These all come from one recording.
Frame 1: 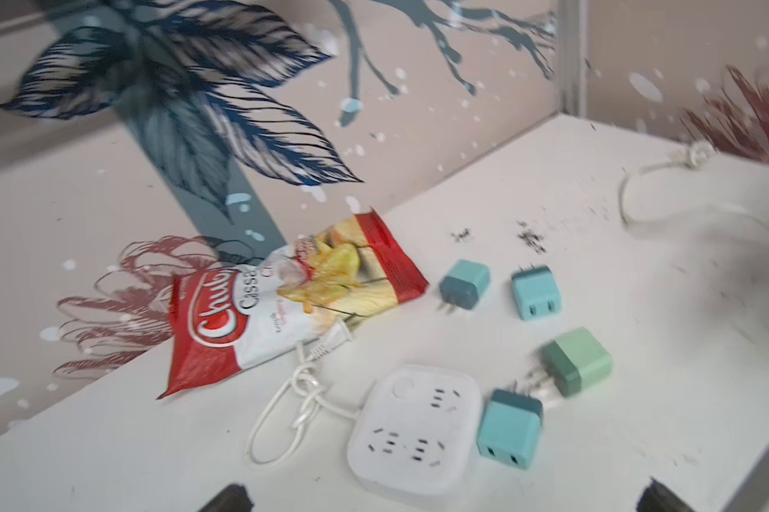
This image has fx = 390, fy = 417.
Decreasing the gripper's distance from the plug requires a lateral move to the right.
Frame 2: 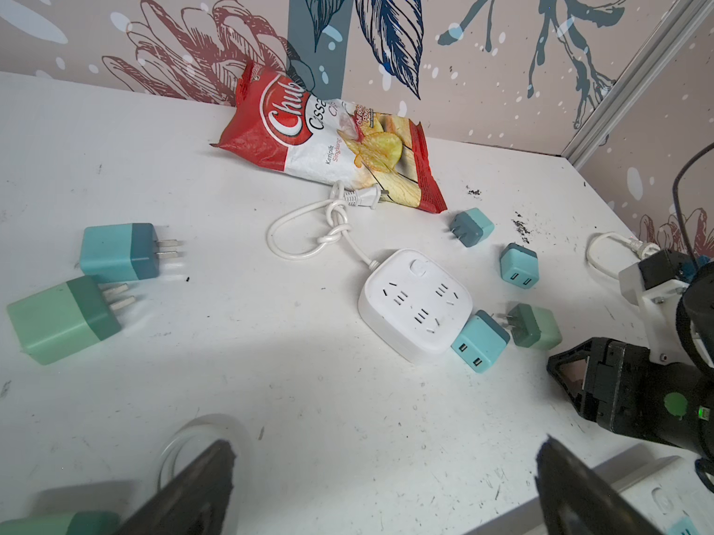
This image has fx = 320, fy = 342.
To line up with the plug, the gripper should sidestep left.
